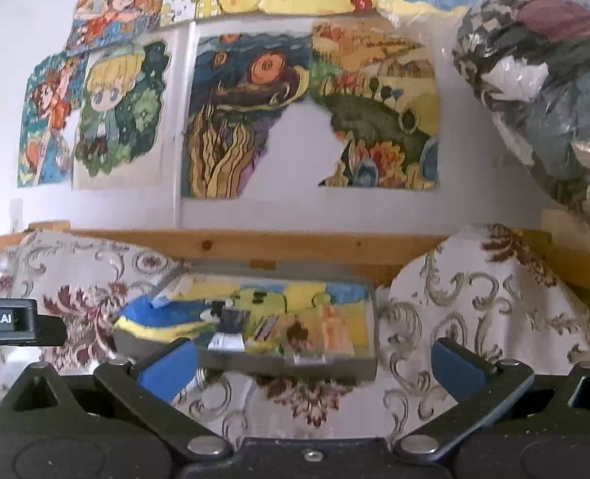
how far away is point (381, 262) from the camera in this shot
In cm, please. Number only. Answer: 64
Guess how far the wooden rail located at (291, 247) is from the lens. In cm, please. Number only. Answer: 66
Give the depth of point (492, 188) relative to the camera. In cm, please. Number only. Answer: 67
I'm wondering how far point (103, 57) is from point (492, 188). In cm, please. Number only. Answer: 97
How far is point (138, 219) from me, looking through this camera (cm)? Number only. Answer: 76
So how far away from us is point (103, 57) in this picture (cm)? Number only. Answer: 74
How far off is point (285, 49) from whoever took this picture (cm)? Number only. Answer: 69
Looking at this photo, what's the depth of point (94, 314) (cm)? Number only. Answer: 47
